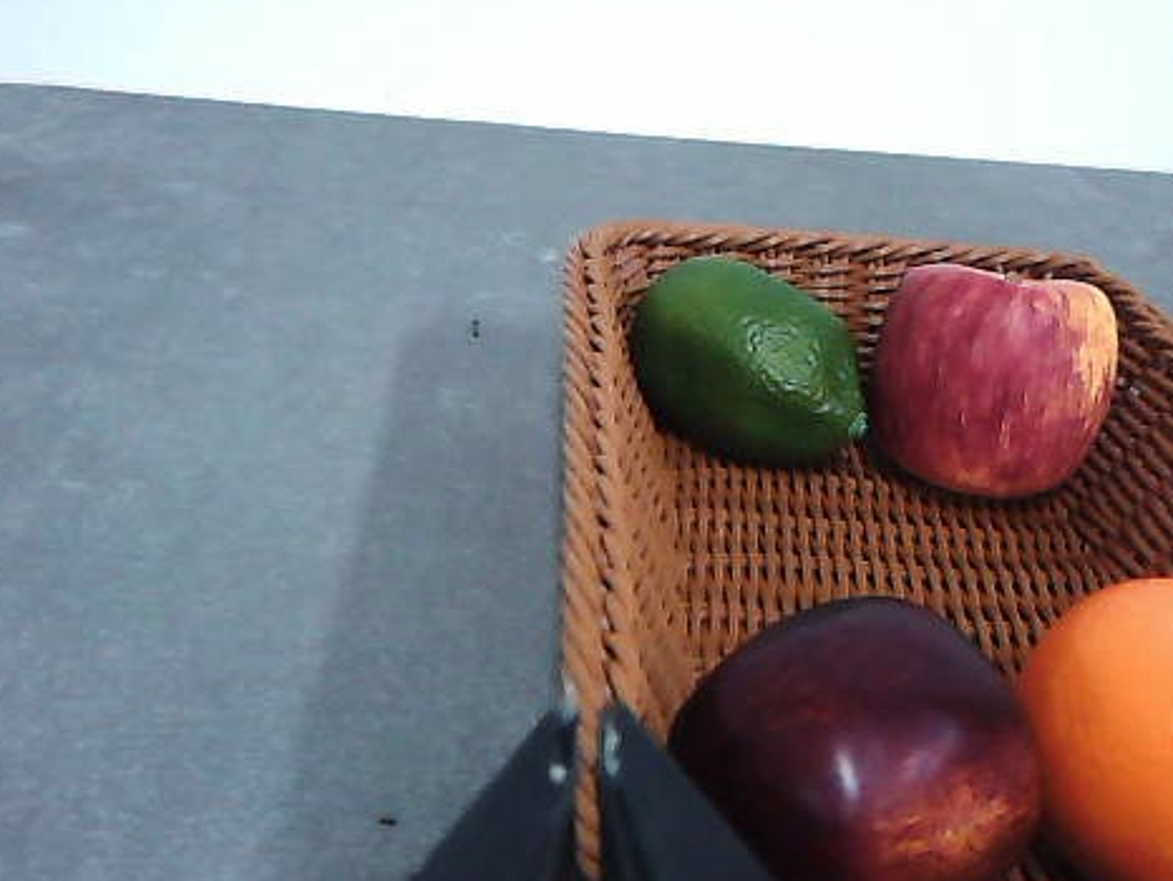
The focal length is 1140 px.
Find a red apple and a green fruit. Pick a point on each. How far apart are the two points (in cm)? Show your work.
Red apple: at (995, 366), depth ≈ 33.0 cm
Green fruit: at (743, 361), depth ≈ 34.8 cm
Gap in the image plane ≈ 7.0 cm
Depth gap = 34.8 − 33.0 = 1.8 cm
Total distance = √(gap in the image plane² + depth gap²) = √(7.0² + 1.8²) = 7.2 cm
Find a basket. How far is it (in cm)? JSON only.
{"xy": [685, 544], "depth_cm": 33.5}
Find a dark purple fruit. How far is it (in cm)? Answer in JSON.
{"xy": [854, 738], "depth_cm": 19.8}
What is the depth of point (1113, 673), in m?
0.22
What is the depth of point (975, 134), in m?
0.72
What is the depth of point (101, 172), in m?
0.58
